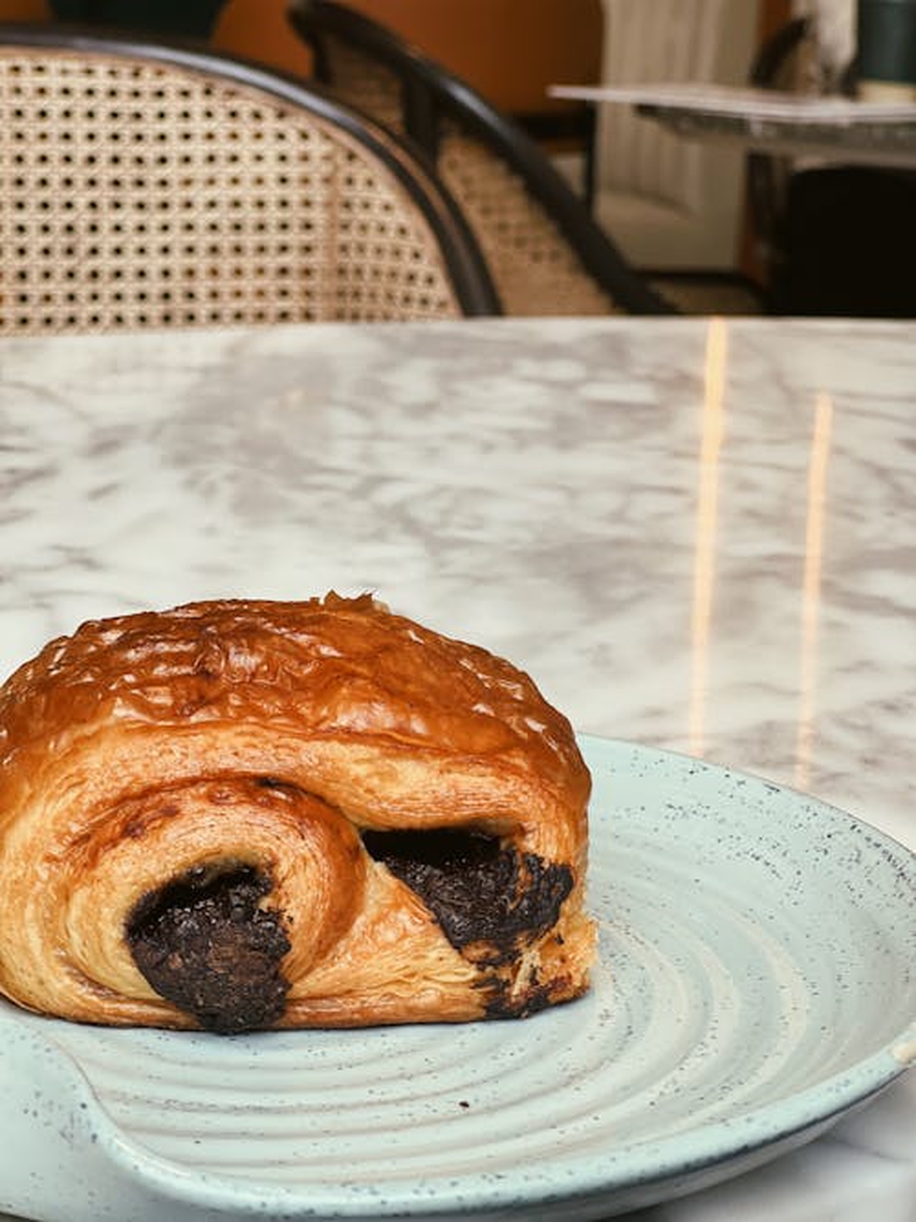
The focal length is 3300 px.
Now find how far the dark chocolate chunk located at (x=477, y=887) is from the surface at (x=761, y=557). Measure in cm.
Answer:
20 cm
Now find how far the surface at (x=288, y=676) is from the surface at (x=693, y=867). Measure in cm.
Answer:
7 cm
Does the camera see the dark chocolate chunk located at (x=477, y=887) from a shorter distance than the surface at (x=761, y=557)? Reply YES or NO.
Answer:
YES
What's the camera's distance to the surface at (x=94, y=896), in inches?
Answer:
18 in
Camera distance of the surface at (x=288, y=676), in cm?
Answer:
47 cm
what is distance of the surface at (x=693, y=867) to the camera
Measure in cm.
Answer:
50 cm
